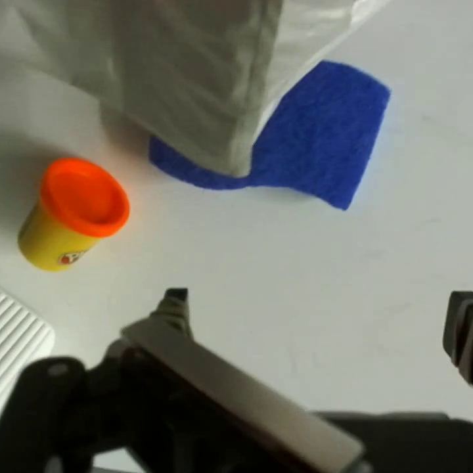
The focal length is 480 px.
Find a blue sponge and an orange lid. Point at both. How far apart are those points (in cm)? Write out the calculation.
Blue sponge: pixel (315, 143), depth ≈ 23.8 cm
Orange lid: pixel (84, 196), depth ≈ 26.5 cm
Gap across the image ≈ 12.4 cm
Depth gap = 26.5 - 23.8 = 2.7 cm
Total distance = √(gap across the image² + depth gap²) = √(12.4² + 2.7²) = 12.7 cm
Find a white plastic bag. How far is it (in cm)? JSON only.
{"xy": [192, 63], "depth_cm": 14.6}
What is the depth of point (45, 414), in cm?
8.7
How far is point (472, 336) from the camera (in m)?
0.15
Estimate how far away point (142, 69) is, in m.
0.16
